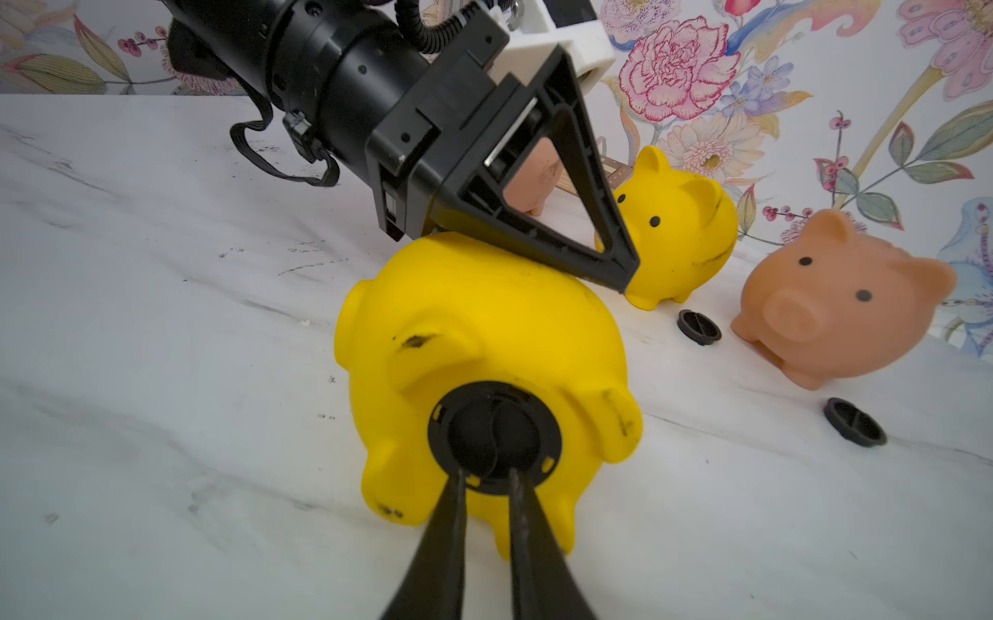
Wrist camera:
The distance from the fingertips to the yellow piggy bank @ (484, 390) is 1.0 inches.
